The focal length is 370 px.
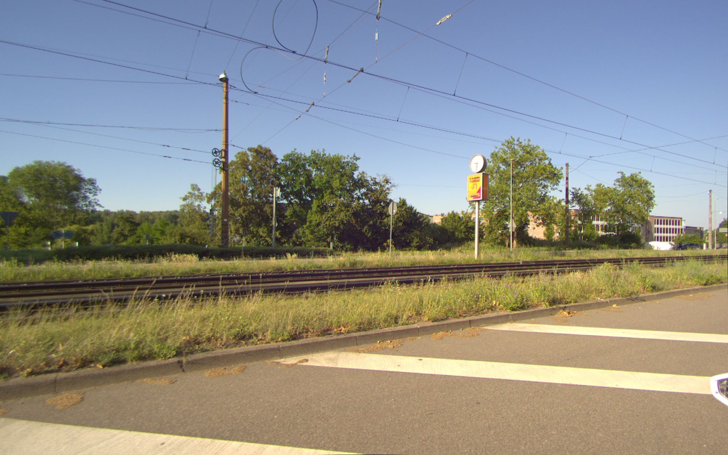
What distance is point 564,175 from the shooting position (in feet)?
172

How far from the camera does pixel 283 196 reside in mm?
45018

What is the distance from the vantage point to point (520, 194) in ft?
155

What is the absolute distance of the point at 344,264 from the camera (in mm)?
14586

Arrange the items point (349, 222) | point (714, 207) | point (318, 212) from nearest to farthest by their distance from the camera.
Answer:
1. point (318, 212)
2. point (349, 222)
3. point (714, 207)

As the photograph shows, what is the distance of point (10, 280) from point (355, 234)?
114 feet

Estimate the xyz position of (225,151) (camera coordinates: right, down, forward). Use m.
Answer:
(-9.78, -5.25, 25.74)

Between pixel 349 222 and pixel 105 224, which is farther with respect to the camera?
pixel 105 224

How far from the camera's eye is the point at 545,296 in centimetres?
714

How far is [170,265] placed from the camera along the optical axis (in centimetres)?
1183

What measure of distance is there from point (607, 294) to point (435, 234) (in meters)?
41.3

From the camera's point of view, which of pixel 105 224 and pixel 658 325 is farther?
pixel 105 224

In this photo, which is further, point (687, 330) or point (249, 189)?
point (249, 189)

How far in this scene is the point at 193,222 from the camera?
5148 cm

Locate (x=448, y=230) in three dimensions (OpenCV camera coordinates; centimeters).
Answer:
(1138, 8, 5202)

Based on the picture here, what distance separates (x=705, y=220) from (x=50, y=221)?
131m

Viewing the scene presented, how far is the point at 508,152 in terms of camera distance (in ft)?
151

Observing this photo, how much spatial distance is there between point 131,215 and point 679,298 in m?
71.4

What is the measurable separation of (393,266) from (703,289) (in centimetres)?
961

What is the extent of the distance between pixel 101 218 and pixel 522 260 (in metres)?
69.3

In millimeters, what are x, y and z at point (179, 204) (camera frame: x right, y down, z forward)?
(-25932, -3417, 51647)

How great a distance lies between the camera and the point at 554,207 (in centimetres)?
4414

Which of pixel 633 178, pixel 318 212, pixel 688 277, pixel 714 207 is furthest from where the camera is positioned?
pixel 714 207
